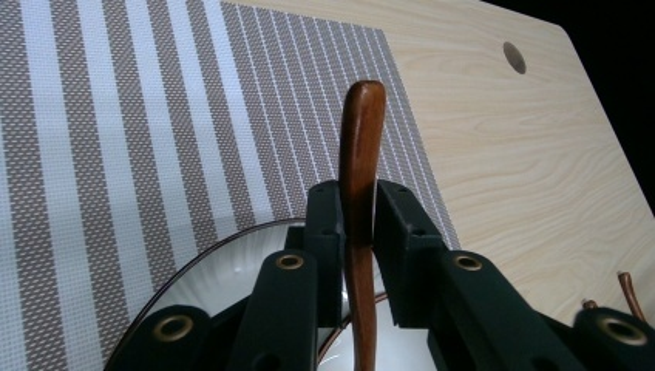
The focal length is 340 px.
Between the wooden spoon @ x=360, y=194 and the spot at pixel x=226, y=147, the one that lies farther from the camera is the spot at pixel x=226, y=147.
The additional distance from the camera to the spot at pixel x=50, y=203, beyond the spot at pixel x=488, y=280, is 8 centimetres.
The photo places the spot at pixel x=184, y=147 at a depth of 18 centimetres.
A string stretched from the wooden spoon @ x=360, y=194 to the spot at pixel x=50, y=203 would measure 14 centimetres.
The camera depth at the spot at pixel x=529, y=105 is 42 centimetres.
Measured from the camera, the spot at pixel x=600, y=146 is 51 centimetres away.
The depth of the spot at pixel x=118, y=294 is 15 centimetres.
